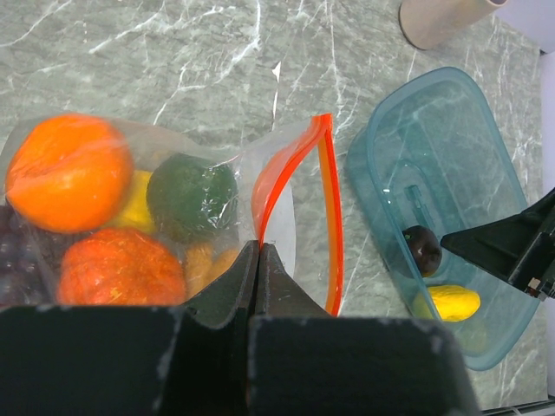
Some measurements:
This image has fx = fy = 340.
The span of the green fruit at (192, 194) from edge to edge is 7 cm.
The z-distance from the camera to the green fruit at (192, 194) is 26 cm.
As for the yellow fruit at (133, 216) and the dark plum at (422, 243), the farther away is the dark plum.
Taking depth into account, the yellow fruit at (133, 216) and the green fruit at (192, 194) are 5 cm apart.
